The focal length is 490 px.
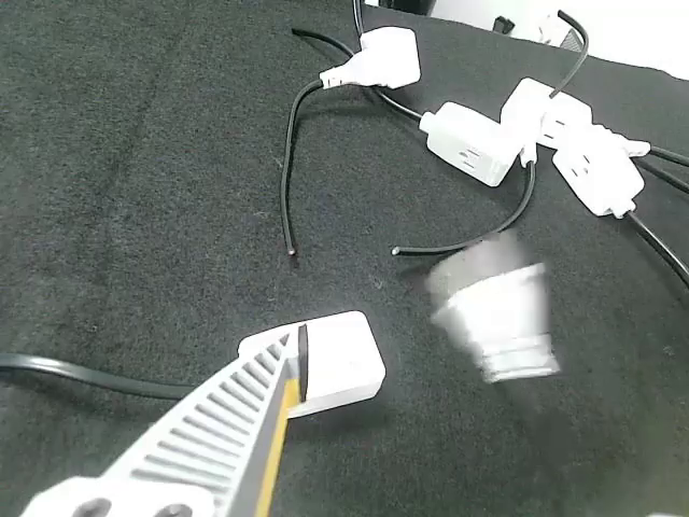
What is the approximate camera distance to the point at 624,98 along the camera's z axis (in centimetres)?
37.8

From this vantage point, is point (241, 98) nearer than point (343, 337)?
No

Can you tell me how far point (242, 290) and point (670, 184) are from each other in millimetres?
292

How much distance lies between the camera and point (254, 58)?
0.304 meters

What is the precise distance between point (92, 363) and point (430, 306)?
141 mm

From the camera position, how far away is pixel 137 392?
176 millimetres

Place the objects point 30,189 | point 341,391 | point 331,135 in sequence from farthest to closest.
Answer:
point 331,135 > point 30,189 > point 341,391

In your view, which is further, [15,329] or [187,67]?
[187,67]

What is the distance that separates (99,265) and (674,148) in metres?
0.383

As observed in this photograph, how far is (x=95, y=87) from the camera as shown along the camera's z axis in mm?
260

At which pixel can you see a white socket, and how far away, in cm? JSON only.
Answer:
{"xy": [339, 361], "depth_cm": 18.2}

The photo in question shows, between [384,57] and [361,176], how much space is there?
0.241 ft

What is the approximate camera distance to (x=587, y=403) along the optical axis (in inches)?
8.47

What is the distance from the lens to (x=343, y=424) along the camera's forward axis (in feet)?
0.611

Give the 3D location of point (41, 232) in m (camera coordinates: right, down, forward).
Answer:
(-0.121, -0.008, 0.205)

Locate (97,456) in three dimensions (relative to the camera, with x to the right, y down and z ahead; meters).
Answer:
(-0.078, 0.067, 0.162)

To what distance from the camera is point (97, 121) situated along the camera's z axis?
0.247 m

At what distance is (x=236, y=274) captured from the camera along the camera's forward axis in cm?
21.3
